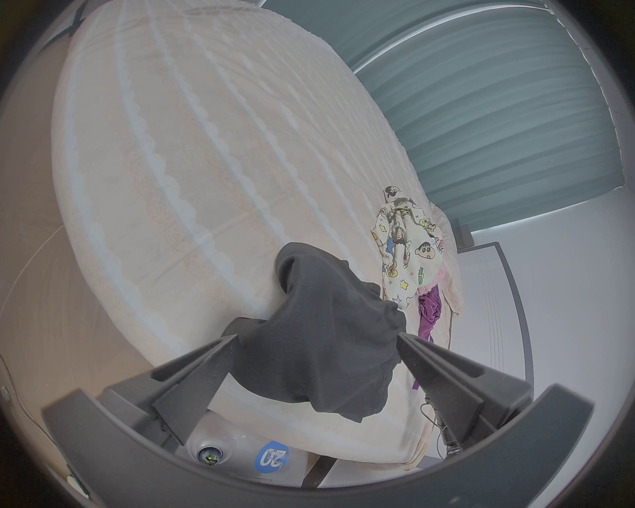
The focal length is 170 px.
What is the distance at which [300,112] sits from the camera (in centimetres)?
27.0

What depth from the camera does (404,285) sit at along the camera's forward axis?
0.330m

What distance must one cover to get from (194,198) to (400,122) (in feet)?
5.406

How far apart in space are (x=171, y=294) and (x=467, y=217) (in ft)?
6.538

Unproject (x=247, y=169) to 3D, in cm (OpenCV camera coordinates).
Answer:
(-8.0, -9.8, 17.9)

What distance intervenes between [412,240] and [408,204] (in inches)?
4.18

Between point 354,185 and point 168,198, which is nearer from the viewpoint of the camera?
point 168,198

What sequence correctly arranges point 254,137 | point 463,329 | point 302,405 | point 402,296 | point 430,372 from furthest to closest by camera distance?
point 463,329, point 402,296, point 254,137, point 302,405, point 430,372

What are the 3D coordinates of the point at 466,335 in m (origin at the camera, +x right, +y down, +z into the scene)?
(0.788, 0.431, 0.667)

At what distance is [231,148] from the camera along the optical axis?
0.550 ft

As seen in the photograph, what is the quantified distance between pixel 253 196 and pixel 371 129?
25.03 inches

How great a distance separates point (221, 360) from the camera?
7.2cm

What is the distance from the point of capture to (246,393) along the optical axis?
12.7 cm

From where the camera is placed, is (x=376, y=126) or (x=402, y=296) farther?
(x=376, y=126)

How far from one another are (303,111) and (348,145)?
0.142 metres

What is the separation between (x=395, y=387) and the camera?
29.9cm

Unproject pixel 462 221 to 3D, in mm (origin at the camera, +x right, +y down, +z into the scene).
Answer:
(1424, -315, 1351)

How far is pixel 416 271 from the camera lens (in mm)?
341

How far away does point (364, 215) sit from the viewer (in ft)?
1.096

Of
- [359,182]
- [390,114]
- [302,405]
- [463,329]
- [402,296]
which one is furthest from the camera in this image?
[390,114]

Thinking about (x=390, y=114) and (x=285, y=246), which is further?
(x=390, y=114)

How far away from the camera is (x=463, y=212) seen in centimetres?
128.3

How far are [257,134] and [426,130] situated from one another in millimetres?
1537
